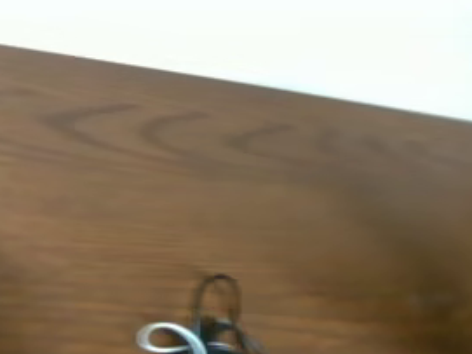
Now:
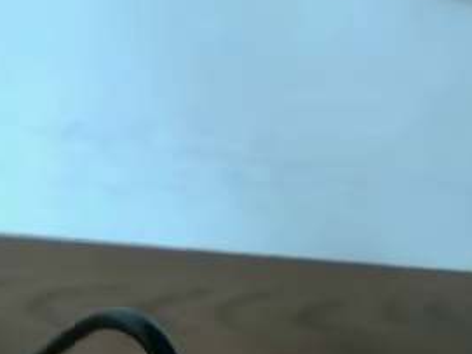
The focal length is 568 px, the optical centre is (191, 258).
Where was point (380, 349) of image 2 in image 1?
[316, 180]
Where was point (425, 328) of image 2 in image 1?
[363, 163]
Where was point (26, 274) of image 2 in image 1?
out of view
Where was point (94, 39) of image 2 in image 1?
out of view
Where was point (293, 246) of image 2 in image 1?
[231, 67]
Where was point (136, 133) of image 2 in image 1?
out of view
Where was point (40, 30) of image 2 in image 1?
out of view
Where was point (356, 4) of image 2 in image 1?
out of view
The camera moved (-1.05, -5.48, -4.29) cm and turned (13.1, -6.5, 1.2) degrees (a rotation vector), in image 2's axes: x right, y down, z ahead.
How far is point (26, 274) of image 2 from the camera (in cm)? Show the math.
Match in image 1: out of view, so can't triangulate
Depth ≈ 59.5 cm
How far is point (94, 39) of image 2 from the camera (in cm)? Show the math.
Match in image 1: out of view, so can't triangulate
Depth ≈ 49.9 cm
